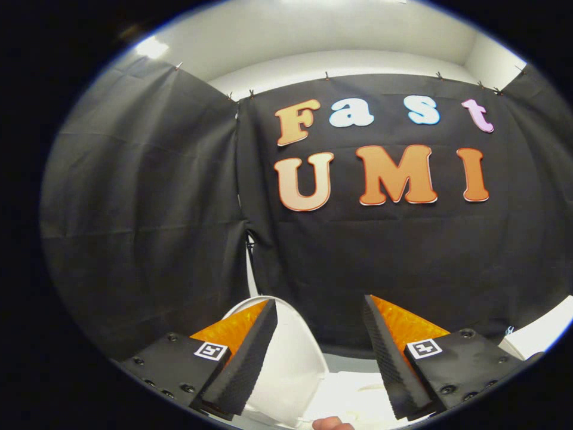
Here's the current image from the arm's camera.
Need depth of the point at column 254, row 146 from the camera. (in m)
~1.297m.

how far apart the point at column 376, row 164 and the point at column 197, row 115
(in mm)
~1145mm.

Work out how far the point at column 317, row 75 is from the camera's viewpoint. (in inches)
~42.6in.

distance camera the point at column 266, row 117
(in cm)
~128.9cm.

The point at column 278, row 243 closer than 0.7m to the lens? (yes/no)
No.

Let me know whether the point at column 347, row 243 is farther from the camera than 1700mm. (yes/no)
No.

